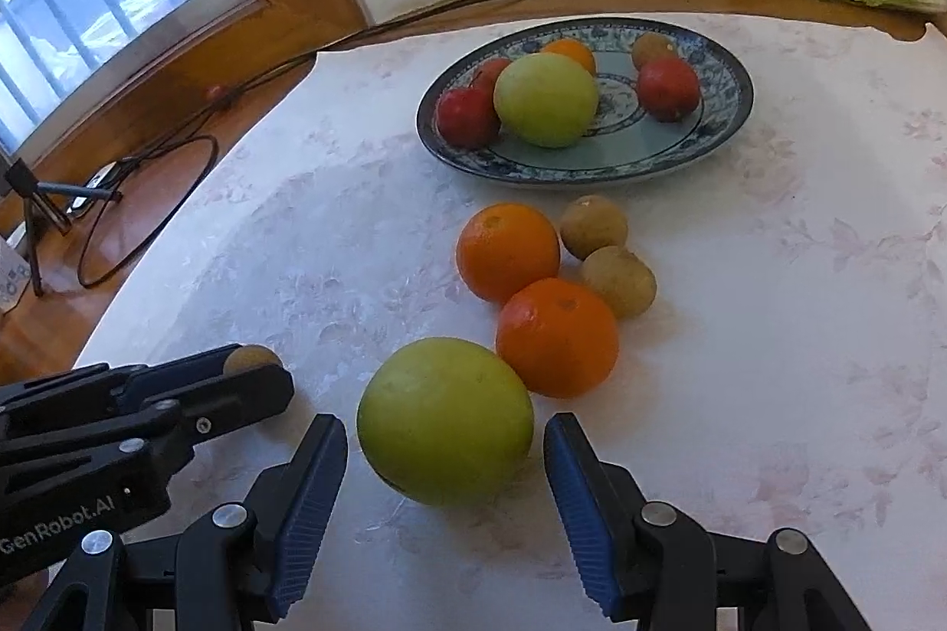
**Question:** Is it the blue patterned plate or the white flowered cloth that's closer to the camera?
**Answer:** white flowered cloth

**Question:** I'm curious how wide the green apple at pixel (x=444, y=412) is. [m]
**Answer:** 0.042

